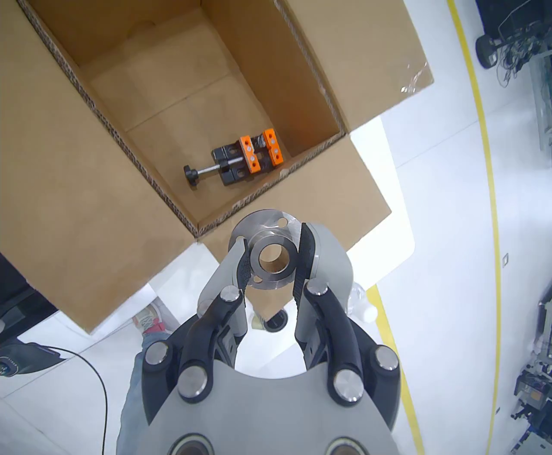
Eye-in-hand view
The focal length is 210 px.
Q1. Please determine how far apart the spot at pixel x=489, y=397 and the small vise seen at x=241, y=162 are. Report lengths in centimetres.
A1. 405.4 centimeters

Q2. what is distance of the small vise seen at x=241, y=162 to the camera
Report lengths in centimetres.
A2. 36.0 centimeters

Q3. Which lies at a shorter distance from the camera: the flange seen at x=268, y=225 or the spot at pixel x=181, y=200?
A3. the flange seen at x=268, y=225

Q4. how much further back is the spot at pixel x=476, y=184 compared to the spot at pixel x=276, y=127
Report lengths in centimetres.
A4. 129.7 centimeters

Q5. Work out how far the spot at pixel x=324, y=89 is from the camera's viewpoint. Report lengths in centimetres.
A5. 24.7 centimeters

